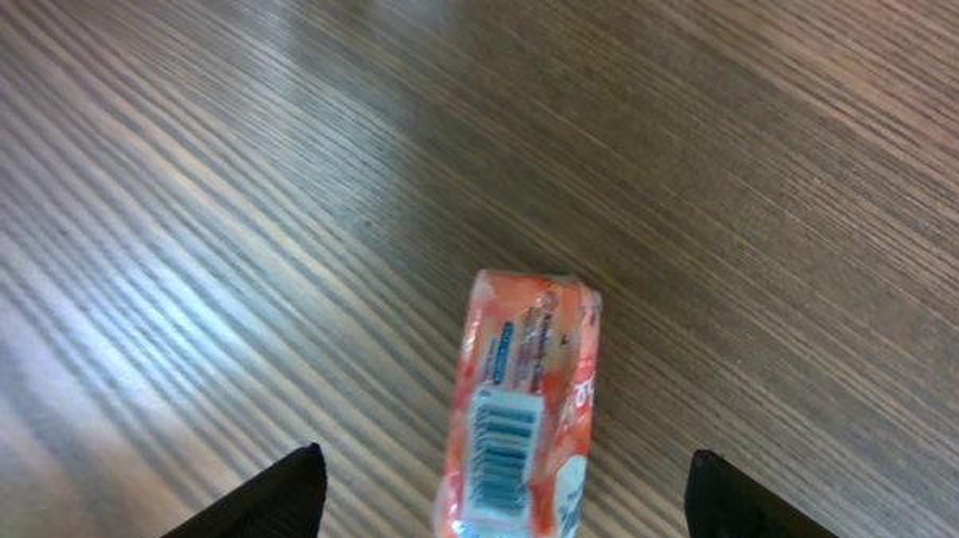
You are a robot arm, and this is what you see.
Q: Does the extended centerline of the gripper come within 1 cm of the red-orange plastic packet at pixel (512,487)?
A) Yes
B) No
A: B)
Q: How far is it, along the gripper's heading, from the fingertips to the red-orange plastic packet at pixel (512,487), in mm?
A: 17 mm
